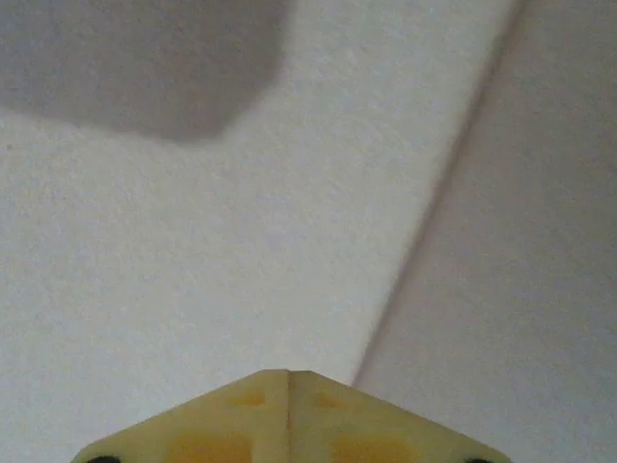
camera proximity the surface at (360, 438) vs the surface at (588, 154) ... The surface at (360, 438)
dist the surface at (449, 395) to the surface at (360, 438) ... 3.6 inches
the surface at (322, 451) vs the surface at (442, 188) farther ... The surface at (442, 188)
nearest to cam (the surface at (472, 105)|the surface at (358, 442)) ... The surface at (358, 442)
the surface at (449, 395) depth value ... 6.2 inches
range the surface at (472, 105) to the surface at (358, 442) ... 2.9 inches
